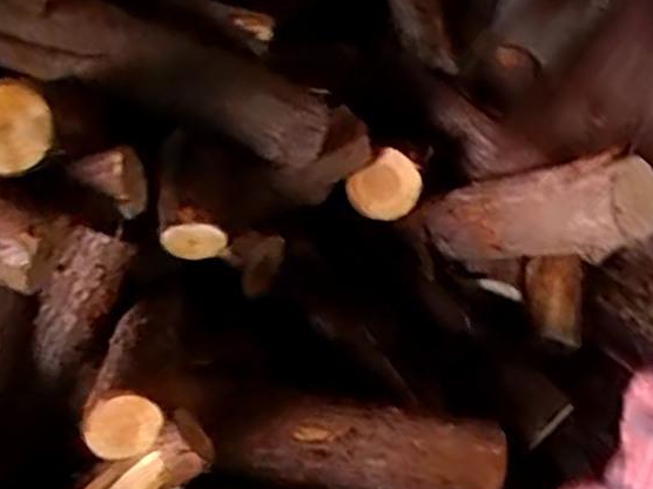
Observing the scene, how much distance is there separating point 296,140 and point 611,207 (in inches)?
16.56

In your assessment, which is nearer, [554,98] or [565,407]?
[565,407]

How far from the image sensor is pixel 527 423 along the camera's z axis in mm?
1276

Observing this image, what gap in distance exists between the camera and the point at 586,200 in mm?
1139

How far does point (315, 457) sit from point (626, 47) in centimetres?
108.6

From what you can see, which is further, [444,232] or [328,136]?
[444,232]

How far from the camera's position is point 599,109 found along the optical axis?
5.356ft

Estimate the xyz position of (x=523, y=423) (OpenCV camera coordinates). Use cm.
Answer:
(29.2, 26.7, 127.1)

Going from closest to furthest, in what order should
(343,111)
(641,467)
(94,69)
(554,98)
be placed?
(641,467), (94,69), (343,111), (554,98)

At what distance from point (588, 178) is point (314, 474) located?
54.5 centimetres

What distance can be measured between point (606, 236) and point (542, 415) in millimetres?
289

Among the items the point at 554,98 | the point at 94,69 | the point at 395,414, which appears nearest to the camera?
the point at 94,69

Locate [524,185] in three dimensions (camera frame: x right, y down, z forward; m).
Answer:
(0.290, -0.087, 1.263)

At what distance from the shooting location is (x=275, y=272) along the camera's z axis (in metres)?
1.202

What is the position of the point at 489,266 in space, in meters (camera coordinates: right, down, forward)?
(0.263, 0.036, 1.390)

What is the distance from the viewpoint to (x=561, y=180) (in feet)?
3.954

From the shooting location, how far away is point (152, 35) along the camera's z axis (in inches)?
37.51

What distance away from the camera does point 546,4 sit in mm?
1661

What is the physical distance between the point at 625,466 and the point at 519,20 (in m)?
1.396

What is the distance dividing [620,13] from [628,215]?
67.5cm

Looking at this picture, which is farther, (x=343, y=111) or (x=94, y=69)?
(x=343, y=111)

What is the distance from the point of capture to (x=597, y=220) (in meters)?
1.132

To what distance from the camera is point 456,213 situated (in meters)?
1.296
